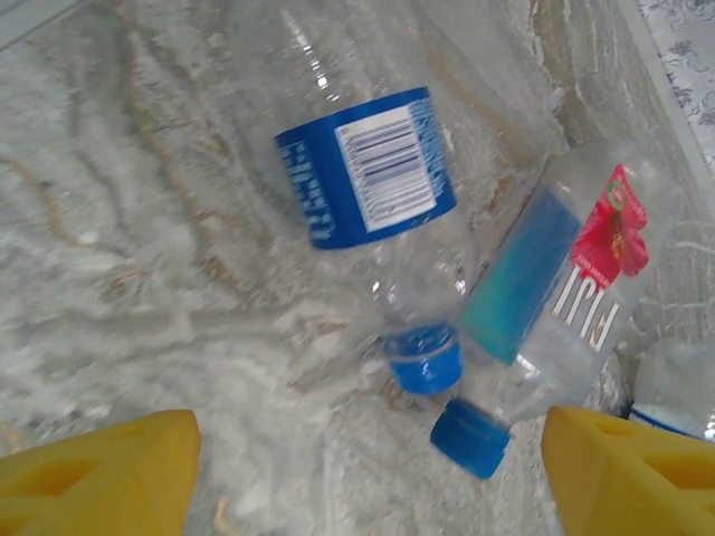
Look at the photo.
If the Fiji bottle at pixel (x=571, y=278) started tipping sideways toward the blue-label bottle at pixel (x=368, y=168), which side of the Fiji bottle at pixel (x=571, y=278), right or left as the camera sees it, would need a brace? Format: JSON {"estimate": "left"}
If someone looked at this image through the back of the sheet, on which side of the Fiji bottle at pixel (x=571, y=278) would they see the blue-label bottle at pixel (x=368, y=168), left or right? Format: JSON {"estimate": "right"}
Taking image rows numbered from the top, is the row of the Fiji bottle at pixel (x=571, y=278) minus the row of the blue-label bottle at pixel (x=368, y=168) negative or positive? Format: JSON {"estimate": "positive"}
